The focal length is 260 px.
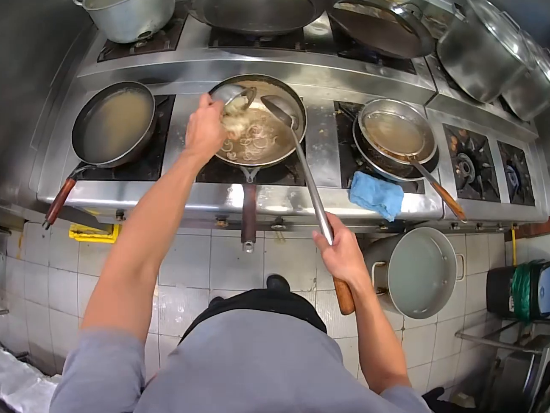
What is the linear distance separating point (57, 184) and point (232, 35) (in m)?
0.741

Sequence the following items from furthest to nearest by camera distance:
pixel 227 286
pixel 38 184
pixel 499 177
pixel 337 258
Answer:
pixel 227 286 → pixel 499 177 → pixel 38 184 → pixel 337 258

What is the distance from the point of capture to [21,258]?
3.710ft

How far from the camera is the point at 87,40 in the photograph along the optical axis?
74.9 centimetres

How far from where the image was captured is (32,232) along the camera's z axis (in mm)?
1169

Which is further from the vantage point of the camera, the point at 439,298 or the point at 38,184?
the point at 439,298

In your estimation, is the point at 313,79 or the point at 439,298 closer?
the point at 313,79

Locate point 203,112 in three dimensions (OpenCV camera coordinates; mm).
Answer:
(-131, -177, 453)

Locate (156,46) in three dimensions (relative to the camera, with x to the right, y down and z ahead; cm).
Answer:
(-36.1, -50.2, 64.0)

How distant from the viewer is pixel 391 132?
27.17 inches

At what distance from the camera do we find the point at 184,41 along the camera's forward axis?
0.684 meters

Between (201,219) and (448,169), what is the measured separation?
1.176 metres

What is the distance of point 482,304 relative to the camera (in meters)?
1.413

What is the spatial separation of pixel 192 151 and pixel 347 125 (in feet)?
1.689

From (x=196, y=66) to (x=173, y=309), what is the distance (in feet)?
3.948

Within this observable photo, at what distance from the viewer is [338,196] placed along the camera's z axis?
72.1cm

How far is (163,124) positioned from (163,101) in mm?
87

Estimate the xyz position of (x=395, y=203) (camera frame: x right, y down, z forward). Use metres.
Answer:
(0.346, -0.009, 0.688)

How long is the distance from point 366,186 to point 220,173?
0.399 meters

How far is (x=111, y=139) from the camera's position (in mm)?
643

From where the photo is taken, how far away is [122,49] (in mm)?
665

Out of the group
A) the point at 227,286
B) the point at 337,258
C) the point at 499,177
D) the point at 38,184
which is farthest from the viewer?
the point at 227,286

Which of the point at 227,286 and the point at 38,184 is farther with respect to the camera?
the point at 227,286
